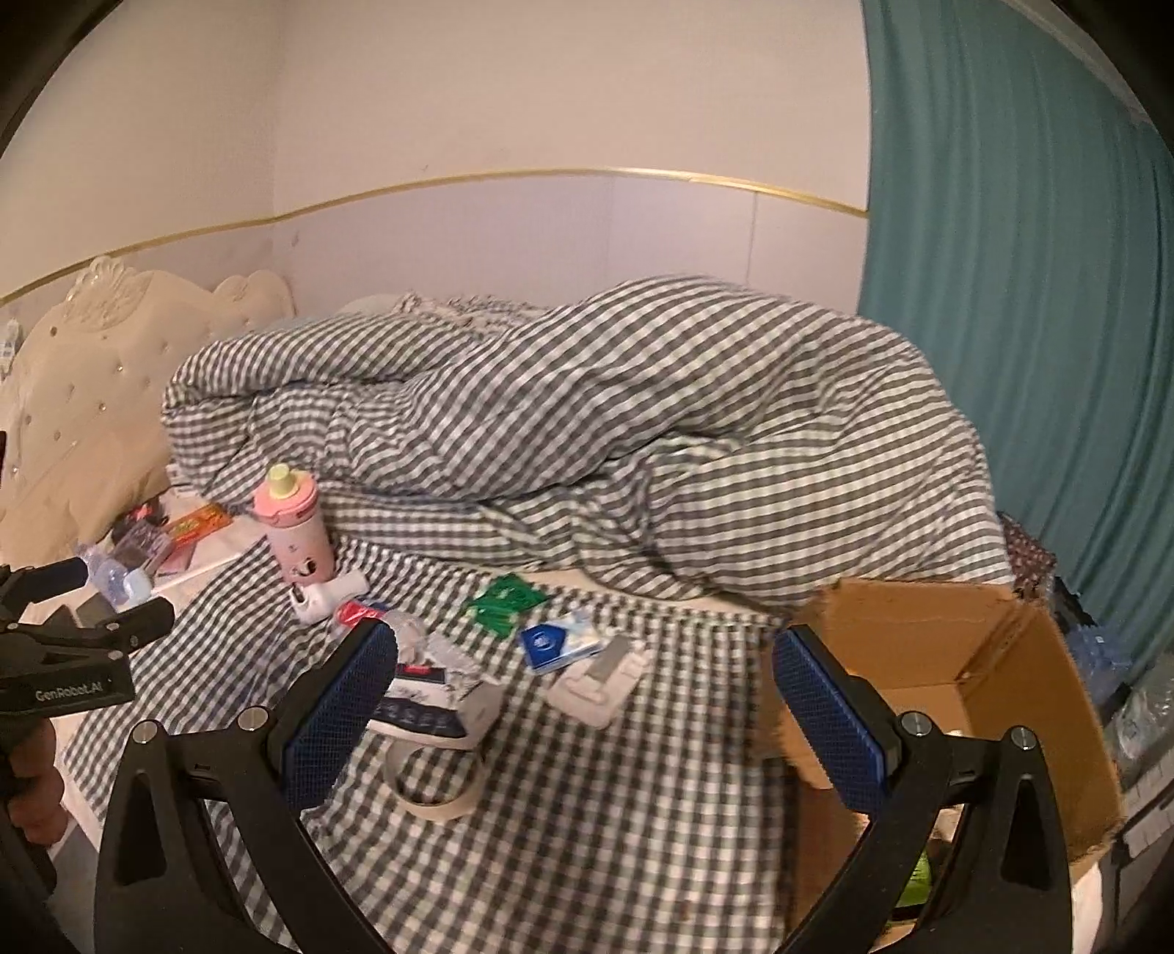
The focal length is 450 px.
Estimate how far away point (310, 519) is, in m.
0.462
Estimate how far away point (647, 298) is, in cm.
42.8
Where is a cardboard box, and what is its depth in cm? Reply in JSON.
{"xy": [954, 661], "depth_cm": 33.0}
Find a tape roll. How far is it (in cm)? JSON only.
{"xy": [434, 782], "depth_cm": 30.4}
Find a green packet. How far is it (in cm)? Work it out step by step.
Location: (507, 599)
Endpoints: (481, 626), (527, 582)
Apparent size = √((527 - 481)² + (626 - 582)²) = 64 px
Physical size ≈ 7.2 cm
Distance from the camera = focal length · physical size / apparent size = 450 · 7.2 / 64 = 50.6 cm
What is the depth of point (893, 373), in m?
0.452
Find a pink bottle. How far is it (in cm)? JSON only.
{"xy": [294, 525], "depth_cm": 44.4}
